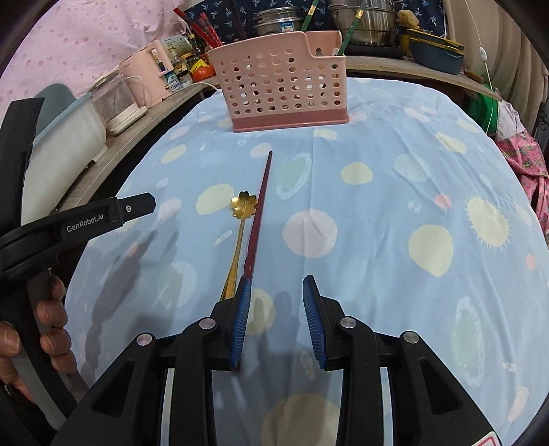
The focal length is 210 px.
Along the viewing direction, how far away is the dark red chopstick at (258, 213)?
Answer: Approximately 20.1 centimetres.
Along the viewing direction, how far away is the pink holder at (280, 84)?
Answer: Approximately 24.0 centimetres.
Along the viewing direction, how far away is the gold spoon at (240, 226)?
Answer: Approximately 19.6 centimetres.
Along the viewing direction, how far away is the surface at (196, 98)?
Answer: Approximately 55.7 centimetres.
